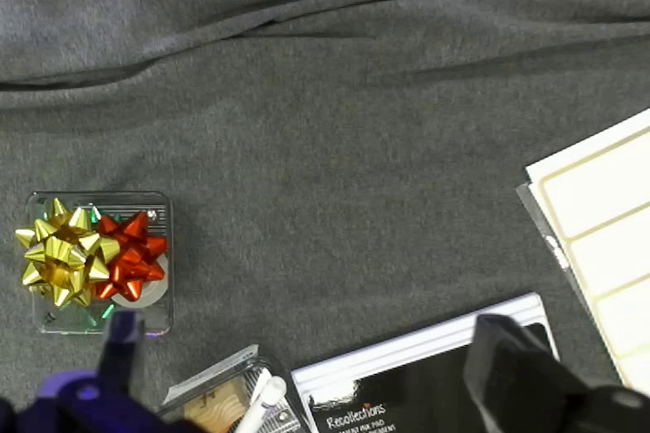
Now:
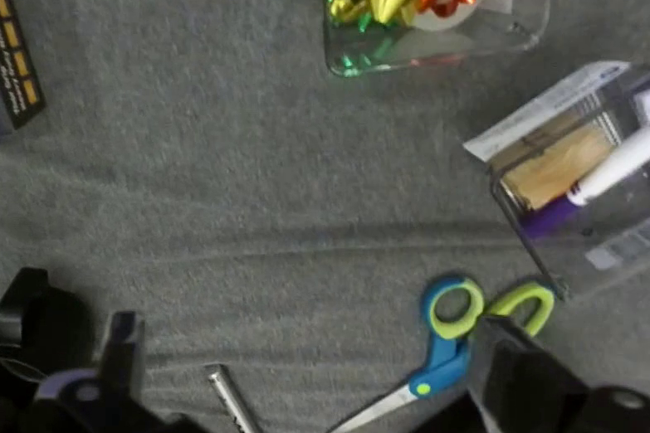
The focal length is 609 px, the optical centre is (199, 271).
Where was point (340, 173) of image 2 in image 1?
hidden
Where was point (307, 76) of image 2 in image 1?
[63, 320]
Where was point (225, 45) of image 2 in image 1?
[7, 289]
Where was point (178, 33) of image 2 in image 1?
out of view
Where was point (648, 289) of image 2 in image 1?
out of view
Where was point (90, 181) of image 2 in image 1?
out of view
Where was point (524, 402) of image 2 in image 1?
on the gripper
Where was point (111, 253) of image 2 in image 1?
out of view
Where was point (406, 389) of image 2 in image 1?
out of view
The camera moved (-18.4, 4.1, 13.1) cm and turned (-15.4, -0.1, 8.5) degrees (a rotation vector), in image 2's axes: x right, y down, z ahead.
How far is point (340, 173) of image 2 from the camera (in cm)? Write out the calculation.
Same point in image 1: hidden, so can't triangulate
Estimated depth ≈ 40.6 cm
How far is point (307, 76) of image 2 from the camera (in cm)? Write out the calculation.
Same point in image 1: (63, 320)
Lens distortion: small
Corrected for the turn = (63, 320) rotated by (15.4, 0.1, -8.5) degrees = (59, 175)
Parallax in x = 59 - 307 = -248 px
Pixels from centre = 59 - 199 = -140 px
Depth = (focal length · move right - pixels from centre · move ahead) / parallax = (609 · (-18.4) - (-140) · 13.1) / (-248) = (-11205.6 - (-1834)) / (-248) = -9371.6 / (-248) = 37.8 cm
